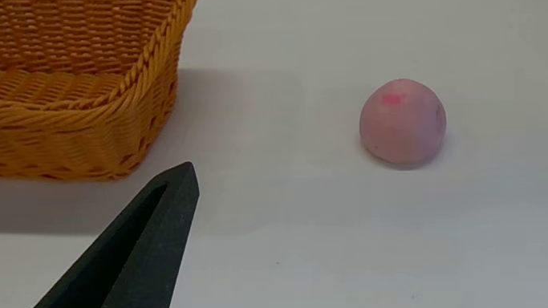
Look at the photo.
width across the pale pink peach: 62 millimeters.
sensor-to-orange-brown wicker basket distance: 469 millimeters.
